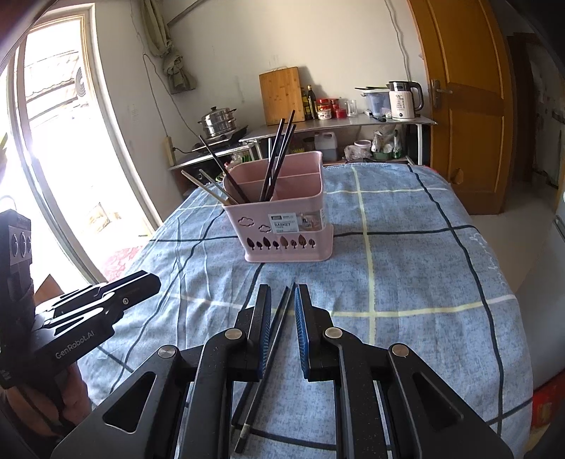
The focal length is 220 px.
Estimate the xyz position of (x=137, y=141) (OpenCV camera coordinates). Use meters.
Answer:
(-1.003, -0.668, 1.166)

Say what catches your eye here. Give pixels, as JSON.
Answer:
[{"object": "floor", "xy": [505, 237]}]

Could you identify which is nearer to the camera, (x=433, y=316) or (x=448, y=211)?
(x=433, y=316)

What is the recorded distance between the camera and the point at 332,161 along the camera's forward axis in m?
1.520

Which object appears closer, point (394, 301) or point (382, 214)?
point (394, 301)

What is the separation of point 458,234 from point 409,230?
94mm

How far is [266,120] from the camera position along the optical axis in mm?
1530

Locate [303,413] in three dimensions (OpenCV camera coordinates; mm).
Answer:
(22, 175, 161)

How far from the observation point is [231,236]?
17.21 inches

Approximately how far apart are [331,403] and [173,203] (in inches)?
67.91

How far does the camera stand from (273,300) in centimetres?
29.0

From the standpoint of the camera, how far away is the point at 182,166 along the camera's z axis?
4.698ft

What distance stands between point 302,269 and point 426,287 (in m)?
0.183

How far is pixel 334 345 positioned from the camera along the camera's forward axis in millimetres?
71

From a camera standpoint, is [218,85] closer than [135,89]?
No

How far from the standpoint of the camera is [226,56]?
126.0 centimetres

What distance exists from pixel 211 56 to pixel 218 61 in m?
0.089

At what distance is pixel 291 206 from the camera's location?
28.3cm
